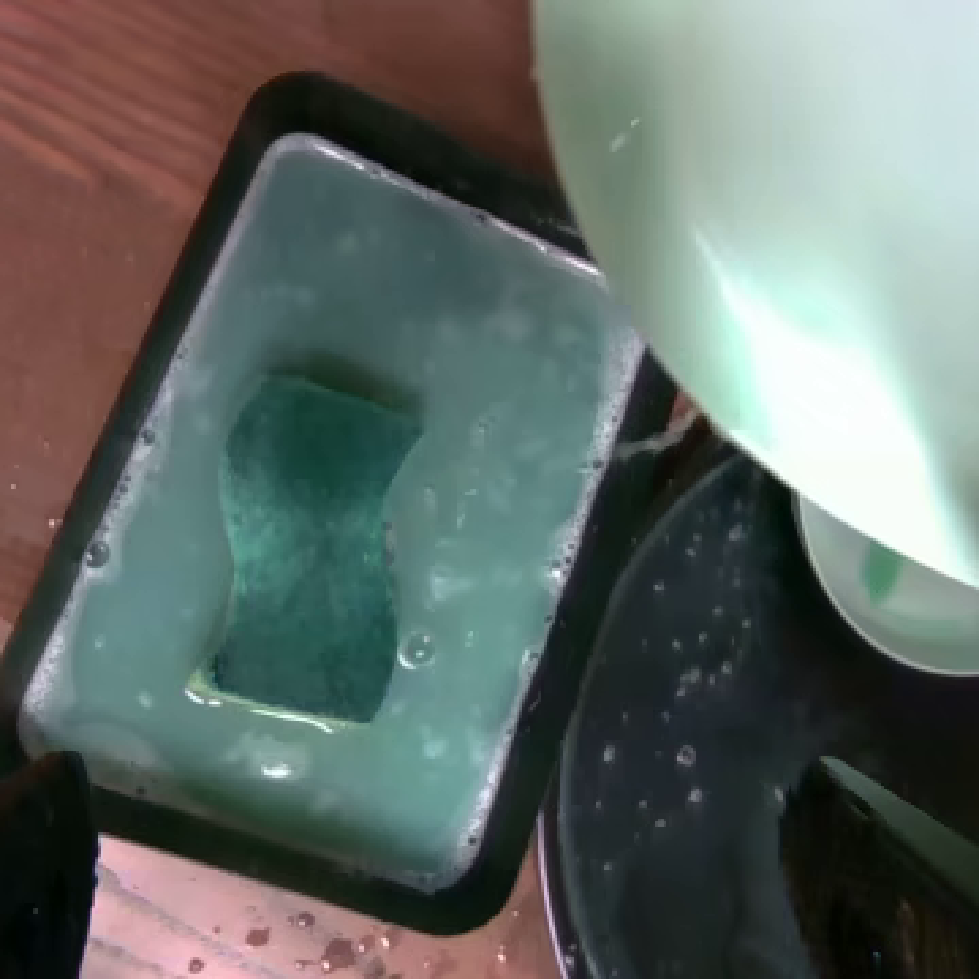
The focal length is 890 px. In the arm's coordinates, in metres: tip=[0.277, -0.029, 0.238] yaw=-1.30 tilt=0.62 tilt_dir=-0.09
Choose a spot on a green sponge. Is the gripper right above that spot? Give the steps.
Green sponge: at (314, 545)
Spot straight below the gripper: (279, 658)
Gap right in the image ≈ 0.011 m
Gap up in the image ≈ 0.040 m
Image right, in the arm's axes = (cos(yaw), sin(yaw)) = (cos(-1.30), sin(-1.30)) = (0.267, -0.964)
Image up, in the arm's axes = (-sin(yaw), cos(yaw)) = (0.964, 0.267)
Move = gap right × image right + gap up × image up = 0.011 × (0.267, -0.964) + 0.040 × (0.964, 0.267) = (0.041, 0.000) m
Target = tip + move = (0.277, -0.029) + (0.041, 0.000) = (0.318, -0.029) m
Distance to move = √(0.041² + 0.000²) = 0.041 m
Lined up (within 0.02 m)? 0.041 ≥ 0.02, so no
